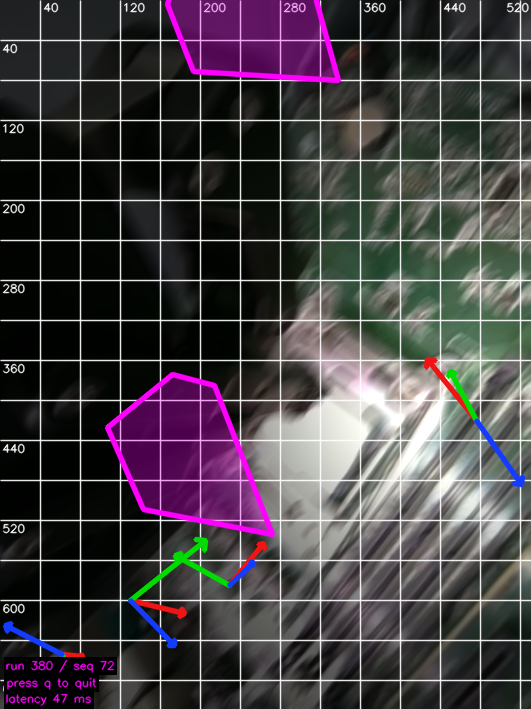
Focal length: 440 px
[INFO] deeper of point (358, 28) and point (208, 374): point (358, 28)
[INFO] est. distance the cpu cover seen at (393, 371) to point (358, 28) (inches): 6.2
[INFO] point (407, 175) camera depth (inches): 6.7
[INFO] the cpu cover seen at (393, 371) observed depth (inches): 6.5
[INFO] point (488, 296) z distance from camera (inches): 6.0
